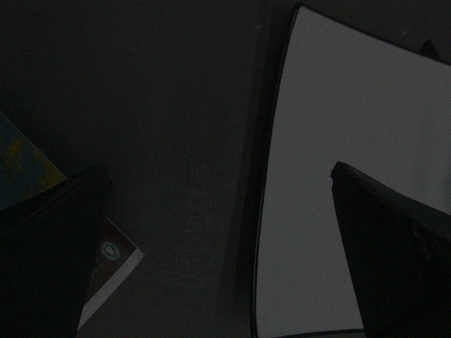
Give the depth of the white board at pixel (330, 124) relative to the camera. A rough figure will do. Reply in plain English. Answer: 26 cm from the camera.
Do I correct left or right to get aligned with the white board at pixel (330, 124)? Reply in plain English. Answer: Right, I think.
